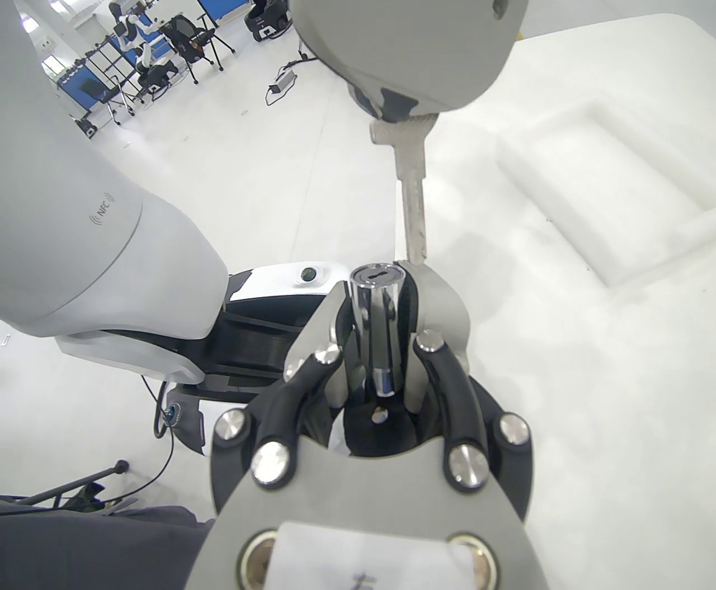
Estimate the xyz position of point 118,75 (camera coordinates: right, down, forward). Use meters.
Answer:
(-3.988, -3.312, 3.819)

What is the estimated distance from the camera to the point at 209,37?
3.090 m

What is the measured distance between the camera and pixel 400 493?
52 mm

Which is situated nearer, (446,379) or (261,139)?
(446,379)

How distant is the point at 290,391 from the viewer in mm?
76

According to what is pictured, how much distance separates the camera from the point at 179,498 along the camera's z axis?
3.348ft

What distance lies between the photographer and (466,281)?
13.22 inches

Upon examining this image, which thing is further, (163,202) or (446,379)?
(163,202)

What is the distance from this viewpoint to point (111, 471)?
1.127 m

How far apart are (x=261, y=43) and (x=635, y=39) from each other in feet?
13.911

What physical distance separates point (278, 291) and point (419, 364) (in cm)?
78.1

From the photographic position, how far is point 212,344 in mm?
708

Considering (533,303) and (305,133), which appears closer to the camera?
(533,303)

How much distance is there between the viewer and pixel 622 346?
0.254 metres

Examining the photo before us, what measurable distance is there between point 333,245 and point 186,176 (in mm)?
1828

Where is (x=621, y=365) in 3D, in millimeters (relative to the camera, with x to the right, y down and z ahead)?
(246, 82, 247)

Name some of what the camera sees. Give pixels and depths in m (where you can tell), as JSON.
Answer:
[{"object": "lock", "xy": [373, 320], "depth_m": 0.103}, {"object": "key", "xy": [413, 195]}]

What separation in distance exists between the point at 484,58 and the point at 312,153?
6.211 ft
